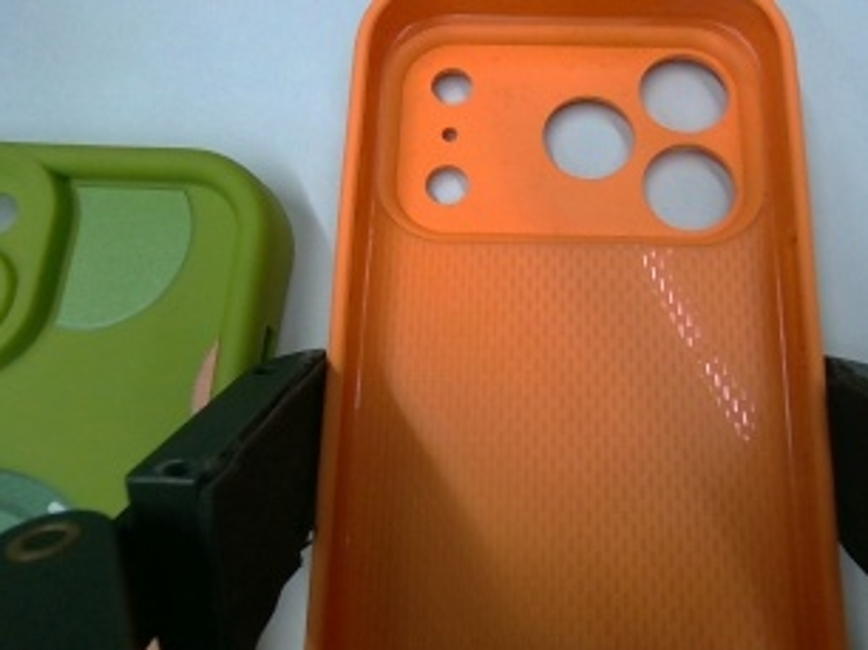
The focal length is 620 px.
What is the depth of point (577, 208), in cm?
9.6
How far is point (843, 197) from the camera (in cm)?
11.0
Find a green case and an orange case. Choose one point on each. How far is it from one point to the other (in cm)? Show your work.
Green case: pixel (100, 256), depth ≈ 9.8 cm
Orange case: pixel (577, 498), depth ≈ 8.6 cm
Gap across the image ≈ 8.3 cm
Depth gap = 9.8 − 8.6 = 1.2 cm
Straight-line distance = √(gap across the image² + depth gap²) = √(8.3² + 1.2²) = 8.4 cm
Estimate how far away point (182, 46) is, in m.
0.121
